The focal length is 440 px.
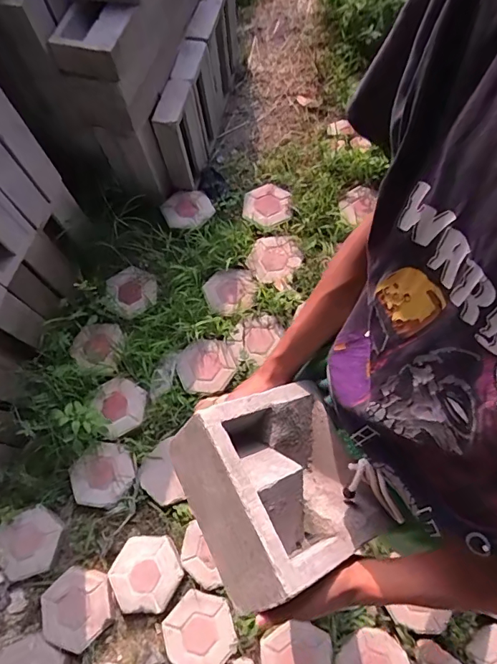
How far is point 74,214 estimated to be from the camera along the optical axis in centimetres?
143.5

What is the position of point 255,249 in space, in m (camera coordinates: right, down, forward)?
(0.026, -0.317, 1.676)

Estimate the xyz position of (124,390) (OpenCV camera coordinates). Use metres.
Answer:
(-0.426, 0.200, 1.500)

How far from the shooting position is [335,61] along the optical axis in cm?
195.1

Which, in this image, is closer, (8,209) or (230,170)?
(8,209)

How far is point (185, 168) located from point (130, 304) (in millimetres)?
596

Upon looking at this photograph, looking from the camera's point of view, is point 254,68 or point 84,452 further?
point 254,68

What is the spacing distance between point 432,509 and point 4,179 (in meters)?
1.290

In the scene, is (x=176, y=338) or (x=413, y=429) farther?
(x=176, y=338)

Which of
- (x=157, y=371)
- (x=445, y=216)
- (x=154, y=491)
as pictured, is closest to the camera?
(x=445, y=216)

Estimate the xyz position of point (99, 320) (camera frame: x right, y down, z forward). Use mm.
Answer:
(-535, -40, 1568)

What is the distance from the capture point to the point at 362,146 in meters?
1.755

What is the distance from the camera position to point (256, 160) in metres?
1.884

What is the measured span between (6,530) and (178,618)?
588mm

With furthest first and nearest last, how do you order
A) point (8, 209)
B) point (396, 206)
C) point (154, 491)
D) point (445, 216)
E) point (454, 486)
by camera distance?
point (154, 491) > point (8, 209) > point (454, 486) > point (396, 206) > point (445, 216)

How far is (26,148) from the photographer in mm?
1231

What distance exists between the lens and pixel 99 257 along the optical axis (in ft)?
4.981

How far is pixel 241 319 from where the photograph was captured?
157.8 centimetres

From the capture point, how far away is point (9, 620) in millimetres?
1303

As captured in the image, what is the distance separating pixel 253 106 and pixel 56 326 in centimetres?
133.5

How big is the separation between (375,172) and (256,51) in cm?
99.2

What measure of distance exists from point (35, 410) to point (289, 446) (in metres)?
1.091

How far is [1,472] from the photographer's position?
1.345 metres
